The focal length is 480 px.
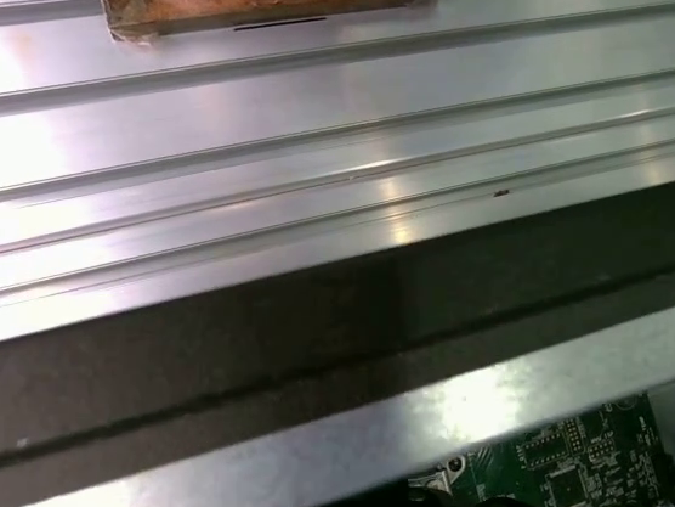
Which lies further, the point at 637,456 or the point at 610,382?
the point at 637,456

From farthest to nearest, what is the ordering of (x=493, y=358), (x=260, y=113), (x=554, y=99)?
(x=554, y=99)
(x=260, y=113)
(x=493, y=358)

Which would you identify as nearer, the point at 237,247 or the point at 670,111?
the point at 237,247

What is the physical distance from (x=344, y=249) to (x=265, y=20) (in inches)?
4.50

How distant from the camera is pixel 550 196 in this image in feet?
0.785

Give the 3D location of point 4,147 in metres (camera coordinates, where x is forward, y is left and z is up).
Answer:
(0.201, 0.137, 0.043)

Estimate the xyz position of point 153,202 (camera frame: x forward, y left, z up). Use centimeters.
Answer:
(20.8, 7.9, 2.2)

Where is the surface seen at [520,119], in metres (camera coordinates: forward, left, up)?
(0.246, -0.093, 0.068)

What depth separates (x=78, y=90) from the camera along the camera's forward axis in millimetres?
210

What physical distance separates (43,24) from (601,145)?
272 millimetres

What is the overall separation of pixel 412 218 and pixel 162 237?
4.38 inches

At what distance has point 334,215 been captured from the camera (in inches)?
8.69

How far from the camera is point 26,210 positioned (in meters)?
0.198

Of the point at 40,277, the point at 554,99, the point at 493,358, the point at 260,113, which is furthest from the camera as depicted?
the point at 554,99

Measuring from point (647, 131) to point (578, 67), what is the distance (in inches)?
2.01

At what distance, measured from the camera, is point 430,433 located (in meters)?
0.039

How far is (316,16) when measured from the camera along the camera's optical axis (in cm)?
23.5

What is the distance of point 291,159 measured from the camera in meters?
0.222

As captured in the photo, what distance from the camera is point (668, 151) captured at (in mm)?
256

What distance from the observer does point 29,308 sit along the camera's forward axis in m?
0.192

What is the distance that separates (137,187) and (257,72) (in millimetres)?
76

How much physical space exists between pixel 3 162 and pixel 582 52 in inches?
11.22

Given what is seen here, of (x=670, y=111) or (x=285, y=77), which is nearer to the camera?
(x=285, y=77)
